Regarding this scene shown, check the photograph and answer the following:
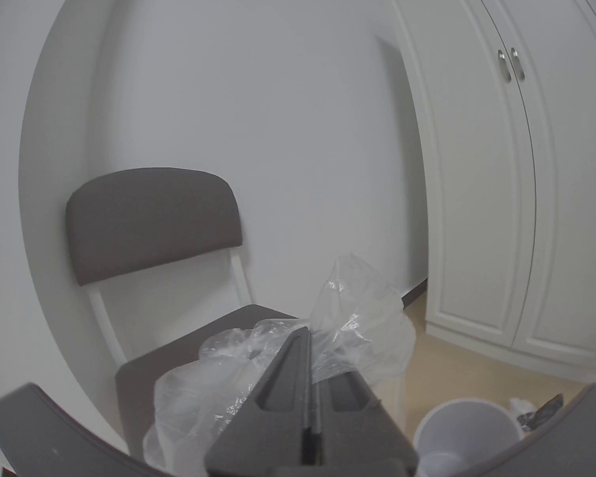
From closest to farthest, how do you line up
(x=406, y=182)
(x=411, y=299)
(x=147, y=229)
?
(x=147, y=229) < (x=406, y=182) < (x=411, y=299)

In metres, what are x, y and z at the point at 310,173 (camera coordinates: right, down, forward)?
(0.042, -0.223, 0.674)

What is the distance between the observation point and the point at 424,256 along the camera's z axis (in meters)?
1.127

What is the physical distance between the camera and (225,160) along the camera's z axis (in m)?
0.532

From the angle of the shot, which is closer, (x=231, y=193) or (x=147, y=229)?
(x=147, y=229)

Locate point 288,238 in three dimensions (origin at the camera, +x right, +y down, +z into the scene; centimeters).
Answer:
(-3.0, 0.0, 66.0)

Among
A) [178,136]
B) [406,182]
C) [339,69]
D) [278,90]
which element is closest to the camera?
[178,136]

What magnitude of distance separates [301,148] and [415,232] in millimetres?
823

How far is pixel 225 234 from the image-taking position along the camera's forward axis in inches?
19.15

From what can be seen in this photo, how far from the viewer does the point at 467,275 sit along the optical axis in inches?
24.12

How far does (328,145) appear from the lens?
2.296 ft

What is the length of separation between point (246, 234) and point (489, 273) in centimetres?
83.5

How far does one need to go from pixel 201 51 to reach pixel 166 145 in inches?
12.71

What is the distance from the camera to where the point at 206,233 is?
44.8cm

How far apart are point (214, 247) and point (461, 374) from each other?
0.947 meters

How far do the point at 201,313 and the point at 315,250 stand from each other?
0.416 metres

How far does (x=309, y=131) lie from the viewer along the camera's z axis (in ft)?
2.139

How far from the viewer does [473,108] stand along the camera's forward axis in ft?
1.474

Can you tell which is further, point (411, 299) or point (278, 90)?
point (411, 299)

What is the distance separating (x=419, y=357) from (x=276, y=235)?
2.532 feet

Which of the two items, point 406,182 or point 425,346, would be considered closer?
point 425,346

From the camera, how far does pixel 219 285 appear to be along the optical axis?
54.8 centimetres

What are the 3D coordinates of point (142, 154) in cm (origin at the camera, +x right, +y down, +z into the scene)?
(-39.8, -20.7, 42.1)
